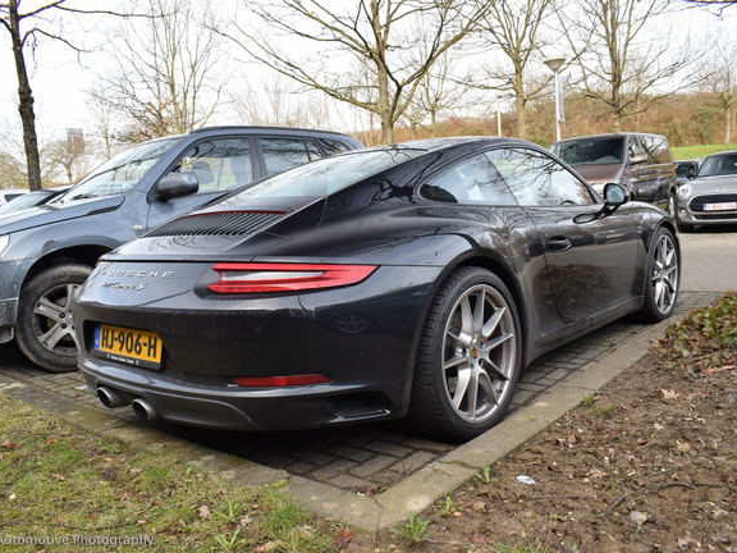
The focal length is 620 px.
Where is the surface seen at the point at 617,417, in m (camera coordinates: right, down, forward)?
(1.11, 0.63, 2.81)

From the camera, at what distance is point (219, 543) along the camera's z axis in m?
1.98

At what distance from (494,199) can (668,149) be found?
12.0 meters

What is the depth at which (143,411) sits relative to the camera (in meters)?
2.61

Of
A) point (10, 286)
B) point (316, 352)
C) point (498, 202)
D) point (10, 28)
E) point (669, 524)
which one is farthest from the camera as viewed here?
point (10, 28)

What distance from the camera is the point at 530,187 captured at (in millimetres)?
3653

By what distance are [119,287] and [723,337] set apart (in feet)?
10.4

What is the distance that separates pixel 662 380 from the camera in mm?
3236

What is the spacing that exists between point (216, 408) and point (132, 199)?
3.03 m

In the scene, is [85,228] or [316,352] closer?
[316,352]

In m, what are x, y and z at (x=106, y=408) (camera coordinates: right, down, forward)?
(-1.50, 0.76, 3.56)

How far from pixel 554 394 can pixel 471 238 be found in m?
0.98

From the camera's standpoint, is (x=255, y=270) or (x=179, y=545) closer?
(x=179, y=545)

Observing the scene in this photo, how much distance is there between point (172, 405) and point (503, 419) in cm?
153

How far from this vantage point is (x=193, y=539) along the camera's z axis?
2.02 metres

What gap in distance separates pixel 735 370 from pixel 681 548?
5.59 ft

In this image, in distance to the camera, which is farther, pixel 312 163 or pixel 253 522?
pixel 312 163

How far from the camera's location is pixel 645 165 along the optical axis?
11.9 metres

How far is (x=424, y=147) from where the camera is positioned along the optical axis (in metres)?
3.33

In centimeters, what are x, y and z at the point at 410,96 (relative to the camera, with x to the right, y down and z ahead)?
(72, -312, 1084)

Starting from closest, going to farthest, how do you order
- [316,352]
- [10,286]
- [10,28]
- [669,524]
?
1. [669,524]
2. [316,352]
3. [10,286]
4. [10,28]

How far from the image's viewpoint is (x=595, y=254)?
3848mm

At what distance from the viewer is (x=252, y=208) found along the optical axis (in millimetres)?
2925
